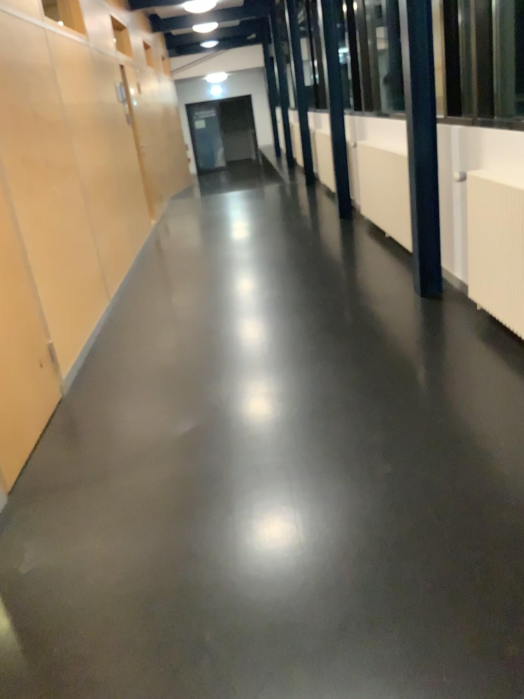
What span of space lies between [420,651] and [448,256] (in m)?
3.17

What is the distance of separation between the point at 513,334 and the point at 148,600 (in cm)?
240

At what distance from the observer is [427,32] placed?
3805mm

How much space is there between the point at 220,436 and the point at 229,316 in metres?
1.68

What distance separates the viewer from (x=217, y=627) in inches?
72.5

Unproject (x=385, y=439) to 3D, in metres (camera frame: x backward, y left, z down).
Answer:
(-2.69, -0.52, 0.38)

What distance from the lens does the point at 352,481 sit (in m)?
2.44

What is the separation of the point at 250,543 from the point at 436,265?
2.70 meters

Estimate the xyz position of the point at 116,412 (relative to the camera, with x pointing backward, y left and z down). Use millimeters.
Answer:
(-3317, 753, 324)

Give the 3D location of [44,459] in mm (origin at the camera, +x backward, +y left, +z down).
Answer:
(-2928, 991, 504)

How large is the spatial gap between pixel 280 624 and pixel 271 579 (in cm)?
19

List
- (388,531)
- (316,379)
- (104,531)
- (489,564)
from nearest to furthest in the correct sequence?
1. (489,564)
2. (388,531)
3. (104,531)
4. (316,379)

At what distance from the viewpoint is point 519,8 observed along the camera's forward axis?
150 inches

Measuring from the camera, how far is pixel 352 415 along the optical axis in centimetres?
293

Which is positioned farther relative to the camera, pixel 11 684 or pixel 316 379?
pixel 316 379

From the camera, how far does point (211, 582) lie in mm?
2022

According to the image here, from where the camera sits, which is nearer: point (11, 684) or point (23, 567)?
point (11, 684)

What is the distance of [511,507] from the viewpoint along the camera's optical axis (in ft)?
7.06

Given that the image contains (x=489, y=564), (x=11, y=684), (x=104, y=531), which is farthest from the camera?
(x=104, y=531)

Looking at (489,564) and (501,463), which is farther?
(501,463)

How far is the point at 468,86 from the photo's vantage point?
3.66m

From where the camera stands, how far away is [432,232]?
13.7 feet

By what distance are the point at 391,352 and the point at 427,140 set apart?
4.79ft
